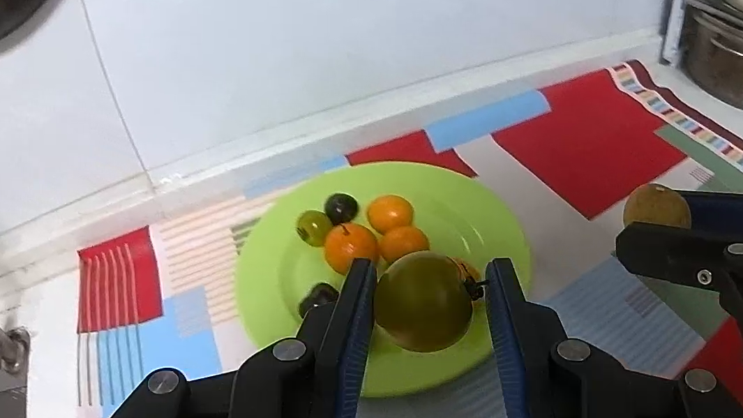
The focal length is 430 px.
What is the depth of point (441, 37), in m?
0.419
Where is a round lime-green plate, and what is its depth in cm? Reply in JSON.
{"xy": [468, 224], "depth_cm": 33.9}
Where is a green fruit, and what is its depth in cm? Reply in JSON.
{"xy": [421, 299], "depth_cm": 10.5}
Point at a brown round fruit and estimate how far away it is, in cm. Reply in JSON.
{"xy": [654, 202], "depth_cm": 14.2}
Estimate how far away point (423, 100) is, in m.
0.435
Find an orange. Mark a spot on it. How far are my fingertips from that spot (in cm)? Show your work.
Where the fingertips would meet: at (429, 272), depth ≈ 13.1 cm
Orange: at (348, 243), depth ≈ 29.4 cm
Forward = object depth - fingertip depth = 29.4 - 13.1 = 16.3 cm
Right of the fingertips ≈ -5.7 cm
Down from the fingertips ≈ 2.3 cm
Distance = √(forward² + right² + down²) = √(16.3² + (-5.7)² + 2.3²) = 17.4 cm
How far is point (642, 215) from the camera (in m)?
0.144
